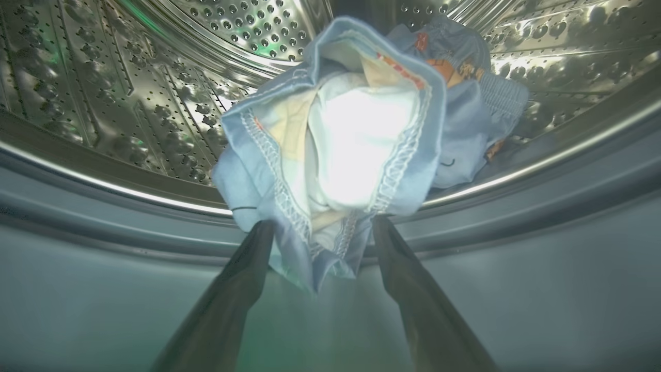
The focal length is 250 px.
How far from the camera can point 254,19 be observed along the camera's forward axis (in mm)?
277

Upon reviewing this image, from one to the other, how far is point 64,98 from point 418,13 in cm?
34.9

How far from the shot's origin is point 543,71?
22.2 centimetres

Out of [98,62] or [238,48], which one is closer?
[98,62]

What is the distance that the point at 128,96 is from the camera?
221 millimetres

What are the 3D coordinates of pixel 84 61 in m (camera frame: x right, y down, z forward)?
(-0.207, -0.102, 0.200)

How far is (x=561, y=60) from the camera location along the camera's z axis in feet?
0.688

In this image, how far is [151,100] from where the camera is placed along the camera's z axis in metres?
0.234

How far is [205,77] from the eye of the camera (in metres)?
0.282

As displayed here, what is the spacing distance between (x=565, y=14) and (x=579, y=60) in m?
0.049

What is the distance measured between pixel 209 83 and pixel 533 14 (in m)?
0.343

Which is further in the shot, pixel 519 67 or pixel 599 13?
pixel 519 67

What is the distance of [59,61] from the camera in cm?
18.4

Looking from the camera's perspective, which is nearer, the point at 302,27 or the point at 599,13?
the point at 599,13

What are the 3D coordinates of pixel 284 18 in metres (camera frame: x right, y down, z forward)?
(-0.053, -0.186, 0.281)

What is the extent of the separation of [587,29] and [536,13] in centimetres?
5.4

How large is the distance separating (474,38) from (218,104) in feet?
0.848

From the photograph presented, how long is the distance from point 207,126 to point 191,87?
48 mm

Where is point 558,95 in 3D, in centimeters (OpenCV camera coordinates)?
(19.5, -7.5, 20.8)

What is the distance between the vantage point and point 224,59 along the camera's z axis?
0.294 meters

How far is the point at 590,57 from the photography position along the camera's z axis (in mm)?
191
